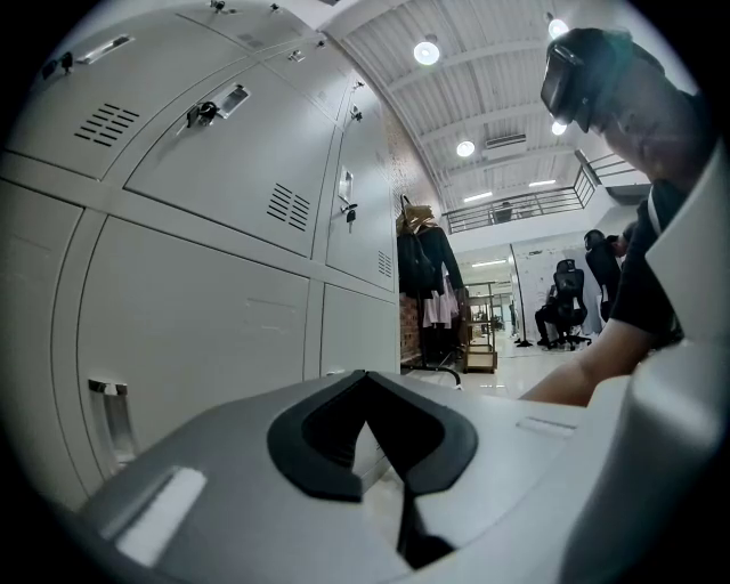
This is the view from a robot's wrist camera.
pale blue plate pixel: No pale blue plate in view
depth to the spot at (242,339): 165 mm
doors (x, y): (205,319)
